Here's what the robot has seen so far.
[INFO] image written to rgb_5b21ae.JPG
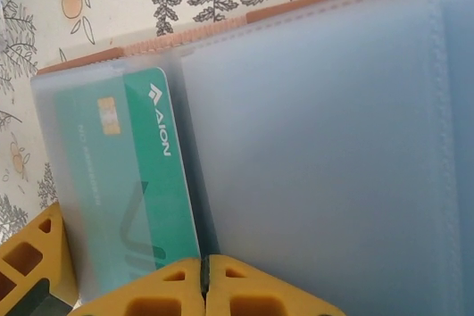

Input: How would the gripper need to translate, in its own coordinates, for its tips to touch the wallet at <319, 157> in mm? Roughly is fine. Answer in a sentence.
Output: Getting the fingertips onto the wallet at <319, 157> requires moving 23 mm to the right, 39 mm up and 6 mm back.
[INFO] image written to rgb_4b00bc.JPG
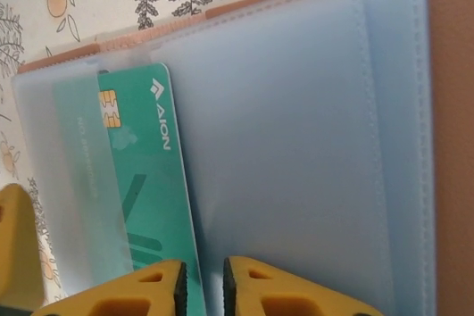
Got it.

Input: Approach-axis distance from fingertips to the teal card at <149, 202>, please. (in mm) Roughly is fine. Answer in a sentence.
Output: In the gripper's forward direction, the gap from the tips to the teal card at <149, 202> measures 17 mm.
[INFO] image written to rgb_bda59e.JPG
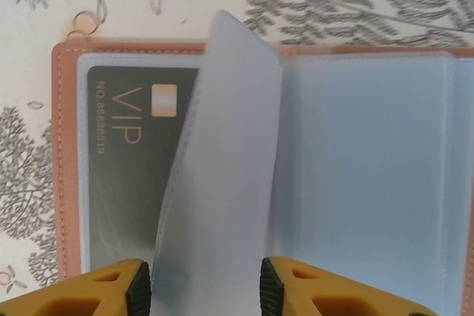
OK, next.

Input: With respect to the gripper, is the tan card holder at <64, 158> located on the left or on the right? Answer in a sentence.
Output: With the gripper as reference, the tan card holder at <64, 158> sits to the left.
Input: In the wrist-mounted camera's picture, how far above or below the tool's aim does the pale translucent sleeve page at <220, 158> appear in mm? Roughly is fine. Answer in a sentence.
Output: In the gripper's frame, the pale translucent sleeve page at <220, 158> sits relative to its pointing line, up or down, at 20 mm up.
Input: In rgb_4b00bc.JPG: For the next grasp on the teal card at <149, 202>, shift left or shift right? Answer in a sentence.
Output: Relative to the gripper, the teal card at <149, 202> is on the left.
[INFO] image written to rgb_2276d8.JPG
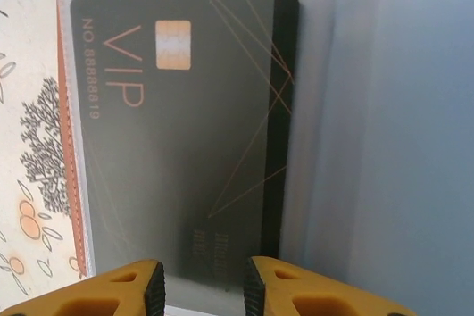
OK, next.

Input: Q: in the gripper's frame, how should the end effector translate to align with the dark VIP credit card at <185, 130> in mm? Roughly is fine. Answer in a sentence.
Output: Lining up the fingers on the dark VIP credit card at <185, 130> means moving them 5 mm to the left and 37 mm up.
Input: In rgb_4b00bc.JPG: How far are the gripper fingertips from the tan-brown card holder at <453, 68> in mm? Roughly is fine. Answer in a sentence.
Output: The Euclidean distance from the gripper fingertips to the tan-brown card holder at <453, 68> is 72 mm.
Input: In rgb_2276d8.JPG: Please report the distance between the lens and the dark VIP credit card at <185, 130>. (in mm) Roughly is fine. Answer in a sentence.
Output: Seen from the camera, the dark VIP credit card at <185, 130> lies at a depth of 88 mm.
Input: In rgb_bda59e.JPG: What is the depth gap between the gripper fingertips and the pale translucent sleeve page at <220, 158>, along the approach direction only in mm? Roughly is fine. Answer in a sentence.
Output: The approach-axis offset between the TCP and the pale translucent sleeve page at <220, 158> is 29 mm.
